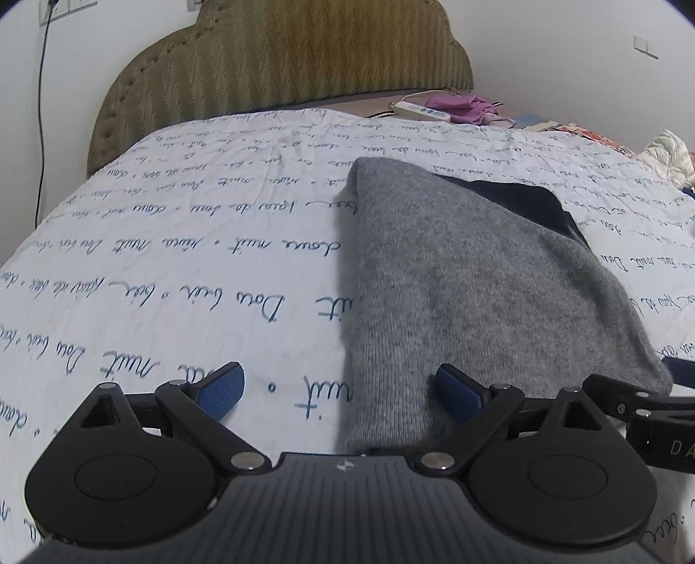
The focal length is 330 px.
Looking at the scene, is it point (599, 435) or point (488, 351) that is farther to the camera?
point (488, 351)

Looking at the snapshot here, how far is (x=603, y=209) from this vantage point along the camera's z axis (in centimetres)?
35.2

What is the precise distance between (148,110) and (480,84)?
2.06 metres

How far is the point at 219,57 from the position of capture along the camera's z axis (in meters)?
0.71

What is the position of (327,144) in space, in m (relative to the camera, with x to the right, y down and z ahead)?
(-0.023, -0.228, 0.469)

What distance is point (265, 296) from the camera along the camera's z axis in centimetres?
21.9

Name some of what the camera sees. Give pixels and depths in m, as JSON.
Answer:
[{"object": "headboard", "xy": [282, 65], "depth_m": 0.868}, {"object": "white script-printed quilt", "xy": [174, 269], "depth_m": 0.240}]

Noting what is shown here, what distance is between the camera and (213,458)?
61mm

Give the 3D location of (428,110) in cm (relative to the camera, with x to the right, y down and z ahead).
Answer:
(25.8, -54.0, 83.9)

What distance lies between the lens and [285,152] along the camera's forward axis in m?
0.44

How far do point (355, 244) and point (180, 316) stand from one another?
5.75 inches

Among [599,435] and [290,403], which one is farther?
[290,403]

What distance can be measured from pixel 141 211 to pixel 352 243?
253mm

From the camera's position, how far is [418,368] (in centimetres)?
14.5

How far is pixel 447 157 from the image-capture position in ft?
1.46

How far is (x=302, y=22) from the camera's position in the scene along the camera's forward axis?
0.81 m

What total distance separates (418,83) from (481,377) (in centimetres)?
169.4

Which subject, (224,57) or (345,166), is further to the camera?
(224,57)
